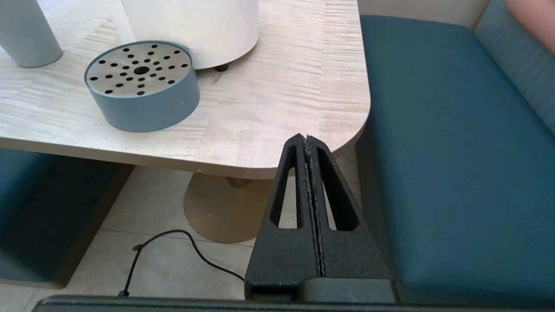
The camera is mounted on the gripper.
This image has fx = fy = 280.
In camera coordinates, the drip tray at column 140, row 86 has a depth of 30.1 centimeters.
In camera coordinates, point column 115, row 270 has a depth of 88.5 centimeters.
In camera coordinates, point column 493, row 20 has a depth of 108.6 centimeters.
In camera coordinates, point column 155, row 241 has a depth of 95.3 centimeters.
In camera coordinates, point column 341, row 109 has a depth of 35.6 centimeters.
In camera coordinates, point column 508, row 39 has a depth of 100.2 centimeters.
